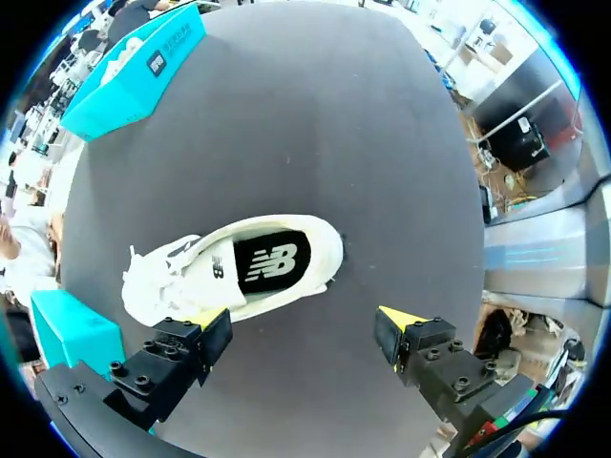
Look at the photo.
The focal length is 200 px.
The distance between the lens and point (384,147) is 26.7 cm.
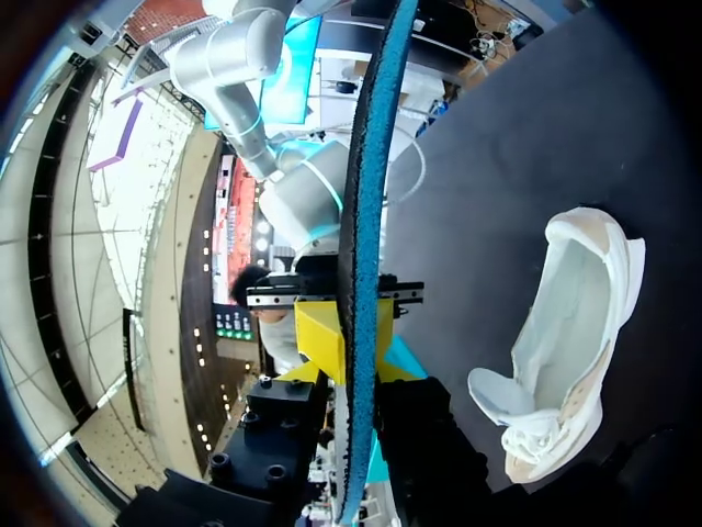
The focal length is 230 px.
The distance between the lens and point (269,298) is 16.6 cm.
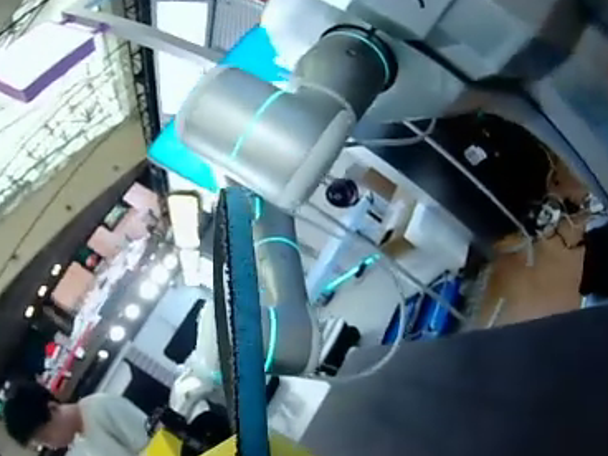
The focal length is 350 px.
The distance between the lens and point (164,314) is 583.3 cm.
